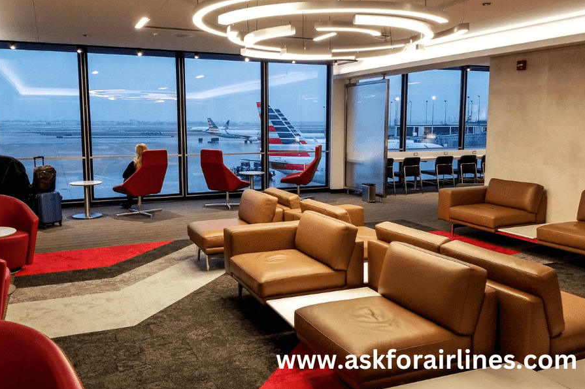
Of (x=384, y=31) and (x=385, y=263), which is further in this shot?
(x=384, y=31)

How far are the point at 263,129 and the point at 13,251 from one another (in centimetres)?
652

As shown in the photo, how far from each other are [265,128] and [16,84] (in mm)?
4953

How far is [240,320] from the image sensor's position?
154 inches

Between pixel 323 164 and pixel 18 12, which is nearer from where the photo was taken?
pixel 18 12

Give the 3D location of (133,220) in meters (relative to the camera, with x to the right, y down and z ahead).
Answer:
(-2.63, 0.43, 7.97)

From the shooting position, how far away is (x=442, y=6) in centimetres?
591

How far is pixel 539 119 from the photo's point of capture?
703 centimetres

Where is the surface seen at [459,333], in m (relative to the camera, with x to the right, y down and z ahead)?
(0.89, 0.75, 2.67)

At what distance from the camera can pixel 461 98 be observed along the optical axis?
13494 millimetres

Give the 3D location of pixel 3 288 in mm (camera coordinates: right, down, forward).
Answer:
(-1967, 643, 3267)

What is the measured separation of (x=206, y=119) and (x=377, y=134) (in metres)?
3.64

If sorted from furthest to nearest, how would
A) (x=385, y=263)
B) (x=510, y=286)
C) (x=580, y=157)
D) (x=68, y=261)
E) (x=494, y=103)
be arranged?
(x=494, y=103) > (x=580, y=157) > (x=68, y=261) > (x=385, y=263) > (x=510, y=286)

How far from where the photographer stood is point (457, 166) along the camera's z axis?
44.3 feet

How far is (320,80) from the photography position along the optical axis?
11.3 meters

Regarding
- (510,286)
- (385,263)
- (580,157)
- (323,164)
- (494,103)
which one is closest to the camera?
(510,286)

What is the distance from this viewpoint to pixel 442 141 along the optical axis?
45.8ft

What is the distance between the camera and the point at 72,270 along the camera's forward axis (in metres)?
5.20

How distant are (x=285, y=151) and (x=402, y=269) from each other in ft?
27.7

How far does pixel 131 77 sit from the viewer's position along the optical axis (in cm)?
973

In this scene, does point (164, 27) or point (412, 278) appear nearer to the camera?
point (412, 278)

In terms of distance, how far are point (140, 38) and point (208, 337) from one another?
5.96 metres

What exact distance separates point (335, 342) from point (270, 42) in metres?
6.91
